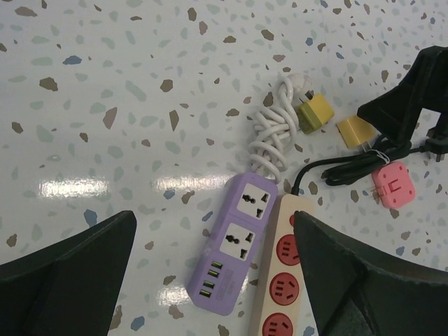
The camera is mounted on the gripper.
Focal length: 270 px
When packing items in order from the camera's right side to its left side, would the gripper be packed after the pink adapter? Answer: yes
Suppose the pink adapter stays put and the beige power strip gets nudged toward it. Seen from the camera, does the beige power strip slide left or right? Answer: right
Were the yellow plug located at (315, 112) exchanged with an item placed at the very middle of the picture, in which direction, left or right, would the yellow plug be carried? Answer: left
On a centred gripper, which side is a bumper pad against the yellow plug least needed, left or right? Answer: left
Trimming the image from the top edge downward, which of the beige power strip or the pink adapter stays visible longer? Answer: the beige power strip
